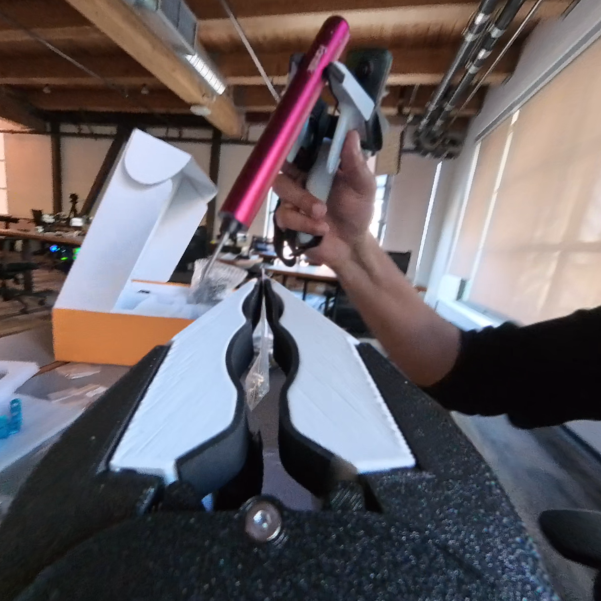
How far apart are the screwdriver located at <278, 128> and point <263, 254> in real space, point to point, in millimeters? 4071 mm.
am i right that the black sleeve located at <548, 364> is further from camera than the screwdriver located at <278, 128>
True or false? True.
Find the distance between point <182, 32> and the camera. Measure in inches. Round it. 122 in.
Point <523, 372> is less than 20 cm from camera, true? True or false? False.
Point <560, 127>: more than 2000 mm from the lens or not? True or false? True.
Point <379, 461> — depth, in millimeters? 65 mm.
